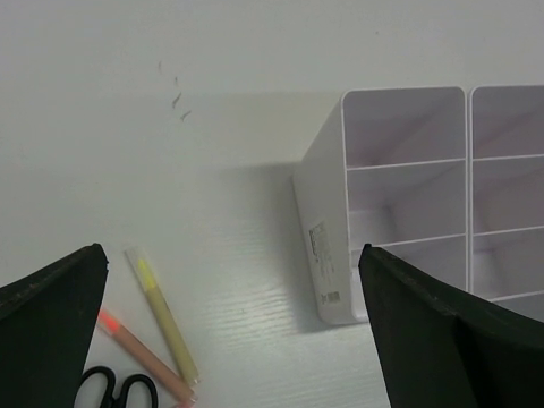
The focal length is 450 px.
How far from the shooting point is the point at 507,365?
67 mm

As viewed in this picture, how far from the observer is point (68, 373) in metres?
0.118

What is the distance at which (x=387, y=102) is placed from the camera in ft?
1.026

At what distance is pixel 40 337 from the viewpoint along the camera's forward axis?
0.102 metres

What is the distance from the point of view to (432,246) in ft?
1.156

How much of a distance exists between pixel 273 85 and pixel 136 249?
207 mm

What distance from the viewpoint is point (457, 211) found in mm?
333

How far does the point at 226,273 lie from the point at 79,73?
8.93 inches

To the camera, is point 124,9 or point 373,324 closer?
point 373,324

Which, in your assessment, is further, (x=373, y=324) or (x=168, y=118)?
(x=168, y=118)

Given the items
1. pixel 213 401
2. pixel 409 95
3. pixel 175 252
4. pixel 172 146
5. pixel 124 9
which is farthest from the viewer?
pixel 124 9

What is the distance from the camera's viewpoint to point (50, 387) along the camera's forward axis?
10.7 cm

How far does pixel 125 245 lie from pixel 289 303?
0.145 m

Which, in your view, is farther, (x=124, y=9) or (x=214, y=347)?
(x=124, y=9)

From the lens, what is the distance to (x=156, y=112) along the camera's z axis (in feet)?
1.318

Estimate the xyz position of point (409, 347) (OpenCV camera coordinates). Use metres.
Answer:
(0.032, 0.034, 0.106)

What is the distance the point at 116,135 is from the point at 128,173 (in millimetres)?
38

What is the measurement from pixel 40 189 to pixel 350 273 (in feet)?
0.845

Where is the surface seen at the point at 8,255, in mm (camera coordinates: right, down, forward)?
(-206, 40, 336)

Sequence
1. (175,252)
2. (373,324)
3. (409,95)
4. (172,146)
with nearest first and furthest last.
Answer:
1. (373,324)
2. (409,95)
3. (175,252)
4. (172,146)

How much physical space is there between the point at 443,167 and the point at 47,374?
294 mm

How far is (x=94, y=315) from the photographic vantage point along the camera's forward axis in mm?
138

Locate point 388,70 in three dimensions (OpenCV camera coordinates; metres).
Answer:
(0.123, -0.142, 0.477)
